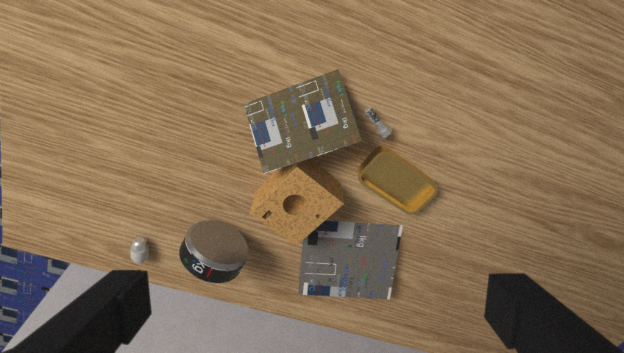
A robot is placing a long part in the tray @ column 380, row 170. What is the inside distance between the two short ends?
About 0.09 metres
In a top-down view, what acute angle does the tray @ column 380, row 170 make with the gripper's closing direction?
About 37°
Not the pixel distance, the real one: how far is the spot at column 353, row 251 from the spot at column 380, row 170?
About 0.13 metres
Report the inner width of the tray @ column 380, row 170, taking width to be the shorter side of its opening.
About 0.05 metres
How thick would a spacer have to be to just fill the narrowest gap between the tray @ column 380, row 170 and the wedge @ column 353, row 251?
About 0.03 metres
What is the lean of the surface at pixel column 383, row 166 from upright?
About 90°
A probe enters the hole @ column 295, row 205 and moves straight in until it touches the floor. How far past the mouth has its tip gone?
About 0.02 metres
